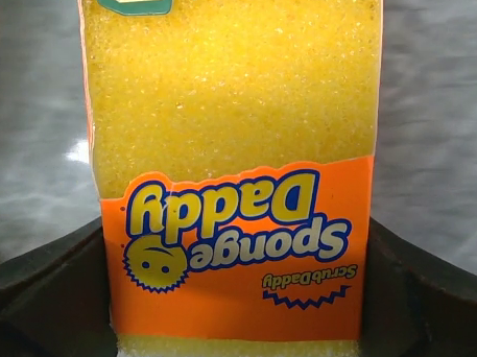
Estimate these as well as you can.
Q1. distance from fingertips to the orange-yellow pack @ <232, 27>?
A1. About 0.075 m.

